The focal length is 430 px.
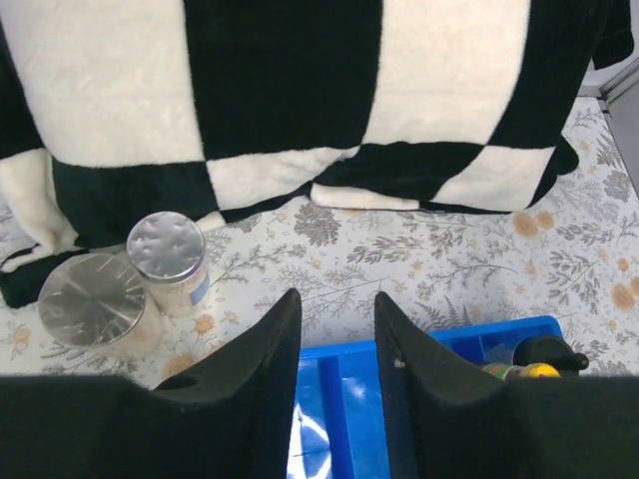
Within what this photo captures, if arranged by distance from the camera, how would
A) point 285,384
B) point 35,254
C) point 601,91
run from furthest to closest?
point 601,91, point 35,254, point 285,384

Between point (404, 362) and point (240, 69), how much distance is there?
31.2 cm

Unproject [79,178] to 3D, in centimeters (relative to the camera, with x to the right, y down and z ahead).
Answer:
(-20.7, -5.3, 38.3)

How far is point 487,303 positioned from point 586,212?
25.3 cm

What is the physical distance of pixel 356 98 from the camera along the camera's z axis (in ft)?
1.233

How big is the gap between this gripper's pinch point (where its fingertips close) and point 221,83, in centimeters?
25.6

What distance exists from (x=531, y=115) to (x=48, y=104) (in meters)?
0.452

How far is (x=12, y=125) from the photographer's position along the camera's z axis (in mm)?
378

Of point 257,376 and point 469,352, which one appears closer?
point 257,376

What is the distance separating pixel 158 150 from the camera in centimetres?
36.4

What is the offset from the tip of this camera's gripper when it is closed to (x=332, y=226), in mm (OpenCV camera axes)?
(11, -37, 394)

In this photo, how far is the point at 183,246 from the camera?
342 millimetres

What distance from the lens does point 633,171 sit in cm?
72.1

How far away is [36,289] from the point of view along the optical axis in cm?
43.2

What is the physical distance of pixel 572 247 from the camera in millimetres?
613

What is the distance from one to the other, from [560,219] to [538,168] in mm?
160

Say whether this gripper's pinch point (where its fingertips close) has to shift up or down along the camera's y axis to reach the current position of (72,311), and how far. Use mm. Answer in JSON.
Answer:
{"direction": "down", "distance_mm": 30}

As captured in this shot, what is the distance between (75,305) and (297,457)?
0.266m

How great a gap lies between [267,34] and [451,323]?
389 mm

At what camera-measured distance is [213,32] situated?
12.87 inches

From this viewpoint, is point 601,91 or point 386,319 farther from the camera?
point 601,91

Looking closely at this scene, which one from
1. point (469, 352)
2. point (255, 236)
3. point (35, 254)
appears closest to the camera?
point (35, 254)

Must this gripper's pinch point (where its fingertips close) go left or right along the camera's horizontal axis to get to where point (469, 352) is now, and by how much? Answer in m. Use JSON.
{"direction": "right", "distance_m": 0.164}

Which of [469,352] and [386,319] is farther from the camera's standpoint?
[469,352]

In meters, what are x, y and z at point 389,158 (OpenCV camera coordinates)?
(0.075, -0.085, 0.448)

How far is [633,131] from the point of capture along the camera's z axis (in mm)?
745

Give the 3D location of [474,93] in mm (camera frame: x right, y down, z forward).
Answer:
(150, -141, 404)
